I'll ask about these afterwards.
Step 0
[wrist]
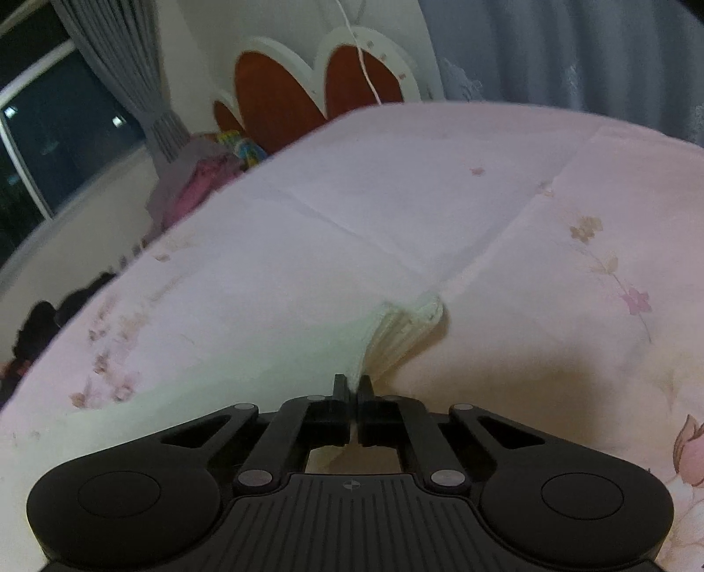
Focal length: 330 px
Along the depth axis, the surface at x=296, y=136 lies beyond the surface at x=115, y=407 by 87 centimetres.
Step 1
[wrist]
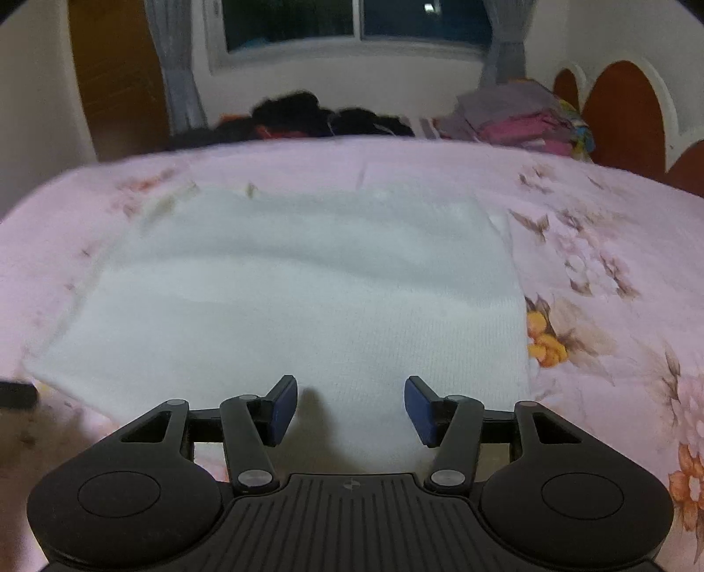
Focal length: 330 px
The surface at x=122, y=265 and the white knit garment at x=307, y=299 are 21 centimetres apart.
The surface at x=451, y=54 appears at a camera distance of 138 centimetres.
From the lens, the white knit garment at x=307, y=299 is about 22 centimetres away.
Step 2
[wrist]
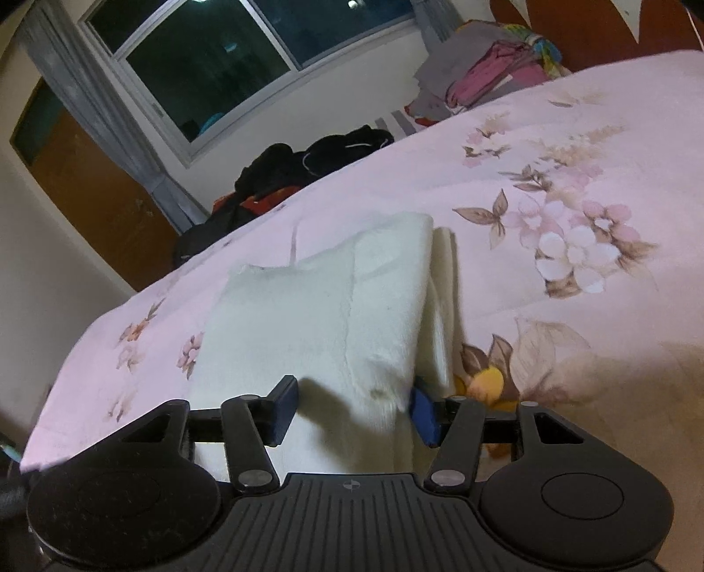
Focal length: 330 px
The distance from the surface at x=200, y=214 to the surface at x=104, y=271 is 120 centimetres.
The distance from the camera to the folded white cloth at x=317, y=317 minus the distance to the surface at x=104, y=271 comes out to -202 centimetres.
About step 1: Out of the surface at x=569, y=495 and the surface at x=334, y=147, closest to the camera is the surface at x=569, y=495.
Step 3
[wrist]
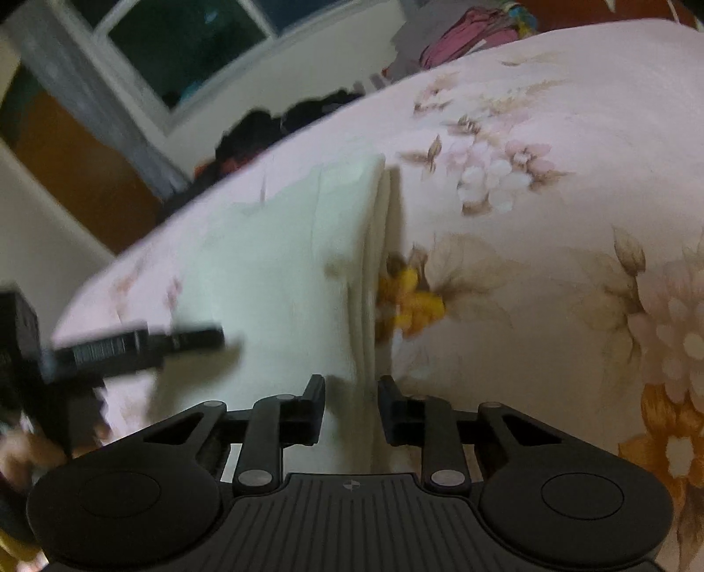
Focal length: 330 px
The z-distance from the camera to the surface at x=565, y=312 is 14 centimetres.
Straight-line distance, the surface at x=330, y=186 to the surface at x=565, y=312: 17 centimetres.
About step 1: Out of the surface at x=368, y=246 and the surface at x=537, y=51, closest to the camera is the surface at x=368, y=246.
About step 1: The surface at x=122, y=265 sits 27 centimetres from the camera.
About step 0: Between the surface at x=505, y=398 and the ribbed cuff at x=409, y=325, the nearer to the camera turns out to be the surface at x=505, y=398.
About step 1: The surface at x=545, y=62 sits 124 centimetres from the camera.
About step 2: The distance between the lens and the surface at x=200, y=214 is 190 centimetres.
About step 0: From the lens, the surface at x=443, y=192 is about 27 centimetres away.
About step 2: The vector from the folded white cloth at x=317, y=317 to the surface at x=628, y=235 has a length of 21 centimetres.
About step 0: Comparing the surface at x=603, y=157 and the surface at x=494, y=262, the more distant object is the surface at x=603, y=157.
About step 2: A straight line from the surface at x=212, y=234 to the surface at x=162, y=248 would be 130 centimetres long.
